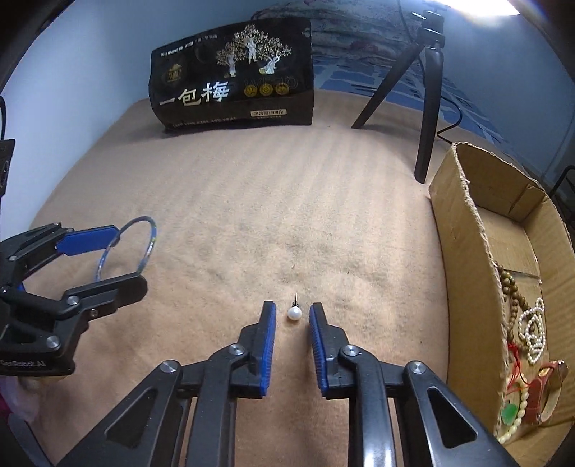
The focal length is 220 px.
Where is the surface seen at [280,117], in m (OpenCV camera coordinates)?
(-0.012, -0.172, 0.252)

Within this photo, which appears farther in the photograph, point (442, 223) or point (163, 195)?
point (163, 195)

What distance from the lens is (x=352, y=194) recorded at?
7.33 inches

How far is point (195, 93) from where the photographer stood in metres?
0.223

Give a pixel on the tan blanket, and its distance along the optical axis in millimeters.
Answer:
[270, 216], 176 millimeters

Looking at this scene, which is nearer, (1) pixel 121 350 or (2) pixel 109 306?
(2) pixel 109 306

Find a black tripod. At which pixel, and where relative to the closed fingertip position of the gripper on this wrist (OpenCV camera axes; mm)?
(428, 108), offset (144, -183, 31)

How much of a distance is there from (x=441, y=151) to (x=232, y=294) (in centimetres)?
31.6

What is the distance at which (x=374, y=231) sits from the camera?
163 millimetres

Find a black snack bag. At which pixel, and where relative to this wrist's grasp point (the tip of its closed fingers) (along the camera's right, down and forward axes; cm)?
(234, 83), offset (-7.1, -24.8, 8.7)

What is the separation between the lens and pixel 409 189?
0.623 feet

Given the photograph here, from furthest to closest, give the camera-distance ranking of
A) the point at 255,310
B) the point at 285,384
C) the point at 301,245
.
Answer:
the point at 301,245
the point at 255,310
the point at 285,384

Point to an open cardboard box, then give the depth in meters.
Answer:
[464, 259], 0.106 meters

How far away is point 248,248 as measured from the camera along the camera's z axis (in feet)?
0.529

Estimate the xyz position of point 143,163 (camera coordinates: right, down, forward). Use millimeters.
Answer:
(-203, -119, 242)

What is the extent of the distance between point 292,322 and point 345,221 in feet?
0.291

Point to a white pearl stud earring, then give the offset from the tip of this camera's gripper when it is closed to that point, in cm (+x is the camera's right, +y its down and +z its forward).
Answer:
(294, 313), offset (0.2, 0.3, 0.1)

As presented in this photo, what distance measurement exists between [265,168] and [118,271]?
6.85 inches

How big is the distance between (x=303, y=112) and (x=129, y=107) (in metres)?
0.527

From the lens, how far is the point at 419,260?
0.147 m

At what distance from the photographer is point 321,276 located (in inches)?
5.76

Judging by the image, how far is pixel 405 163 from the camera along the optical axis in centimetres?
21.3
